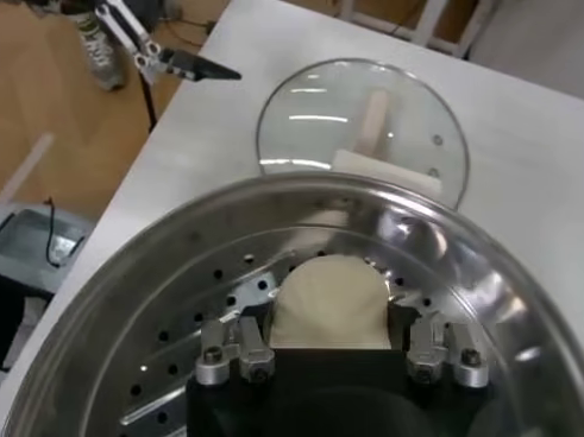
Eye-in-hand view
Is the camera closer to the spot at (393, 153) than to the spot at (333, 181)? Write 1 for yes and 0 for no.
0

quick check: the spot at (73, 366) or the spot at (349, 120) closer to cam?
The spot at (73, 366).

Check whether the spot at (309, 159) lies at a greater depth than the spot at (376, 190). Write 1 for yes and 0 for no.
1

What distance separates the spot at (30, 413) from the camera? Answer in m.
0.188 m.

Taking depth into account, what's the distance between the spot at (376, 190) and the spot at (30, 413)? Answer in m.
0.216 m.

